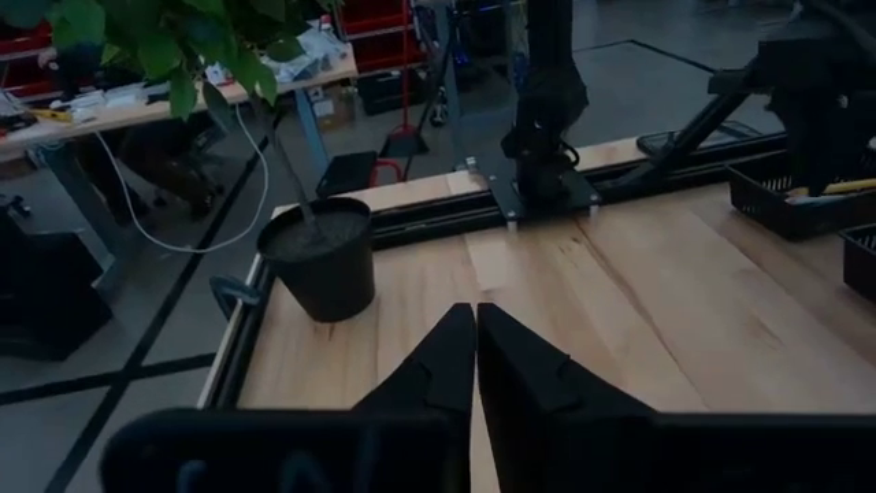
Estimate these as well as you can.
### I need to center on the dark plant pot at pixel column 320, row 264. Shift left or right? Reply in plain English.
To bring the tool in line with the dark plant pot at pixel column 320, row 264, nudge it left.

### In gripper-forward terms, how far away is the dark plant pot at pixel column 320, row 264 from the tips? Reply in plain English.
Depth-wise, along the approach, the dark plant pot at pixel column 320, row 264 lies in front of the fingers by 296 millimetres.

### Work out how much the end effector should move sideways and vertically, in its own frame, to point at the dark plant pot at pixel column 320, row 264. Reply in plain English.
To line the gripper up with the dark plant pot at pixel column 320, row 264 in its own frame, it should move 126 millimetres left and 102 millimetres down.

